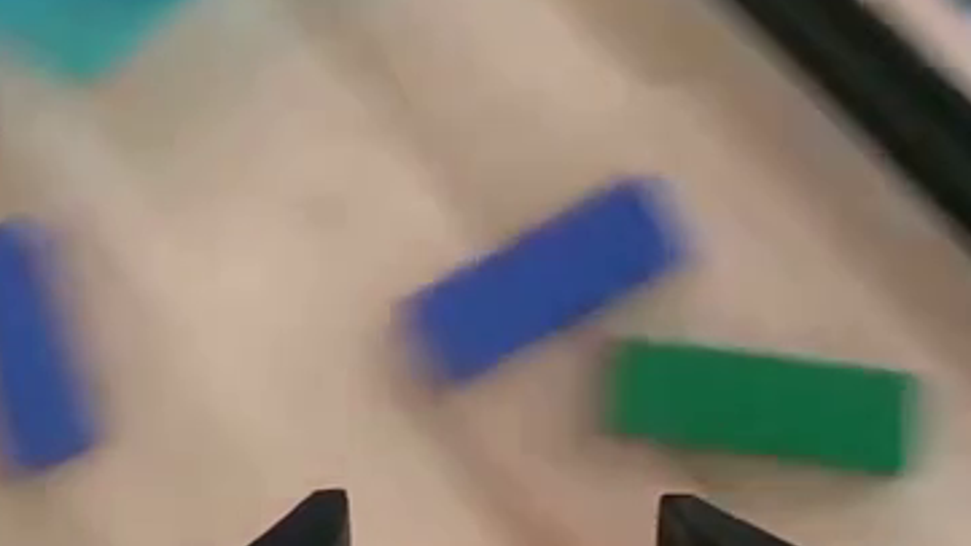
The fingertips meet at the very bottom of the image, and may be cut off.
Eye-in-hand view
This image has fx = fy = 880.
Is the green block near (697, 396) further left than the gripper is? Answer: no
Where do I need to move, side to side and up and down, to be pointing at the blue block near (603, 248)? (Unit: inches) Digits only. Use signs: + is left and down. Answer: -1, 0
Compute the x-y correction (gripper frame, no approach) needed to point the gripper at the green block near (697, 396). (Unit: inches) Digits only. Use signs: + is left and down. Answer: -2, 1
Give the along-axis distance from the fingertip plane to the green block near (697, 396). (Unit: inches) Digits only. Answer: 4
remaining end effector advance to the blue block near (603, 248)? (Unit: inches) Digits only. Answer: 5
